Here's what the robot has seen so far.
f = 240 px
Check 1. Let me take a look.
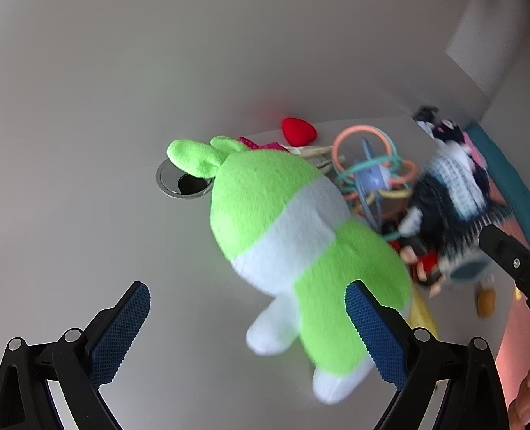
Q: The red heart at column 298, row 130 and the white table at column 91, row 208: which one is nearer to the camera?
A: I'd say the white table.
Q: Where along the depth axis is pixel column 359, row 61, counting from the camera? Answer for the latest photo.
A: About 26.1 centimetres from the camera.
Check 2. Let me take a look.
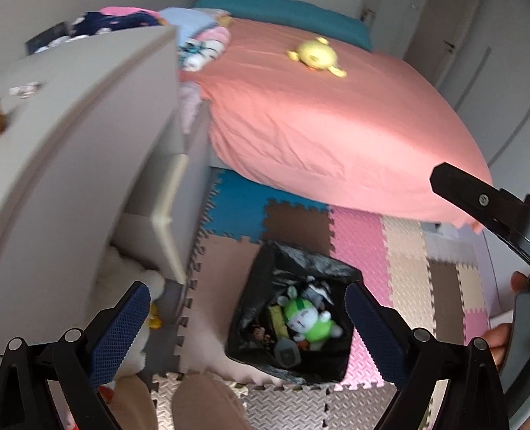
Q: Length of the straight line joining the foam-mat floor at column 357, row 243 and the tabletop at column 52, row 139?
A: roughly 104.5 centimetres
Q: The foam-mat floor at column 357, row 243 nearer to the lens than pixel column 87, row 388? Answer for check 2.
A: No
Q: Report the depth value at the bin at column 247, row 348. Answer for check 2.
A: 51.9 centimetres, roughly.
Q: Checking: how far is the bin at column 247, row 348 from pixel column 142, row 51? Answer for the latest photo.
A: About 61.9 centimetres, straight-line.
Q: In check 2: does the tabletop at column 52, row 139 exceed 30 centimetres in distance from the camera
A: No
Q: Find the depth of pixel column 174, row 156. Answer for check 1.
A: Close to 18.1 centimetres.
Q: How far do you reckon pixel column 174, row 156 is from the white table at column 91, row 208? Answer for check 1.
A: Somewhere around 9.4 centimetres.
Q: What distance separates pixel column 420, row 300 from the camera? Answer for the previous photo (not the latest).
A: 19.1 centimetres from the camera.
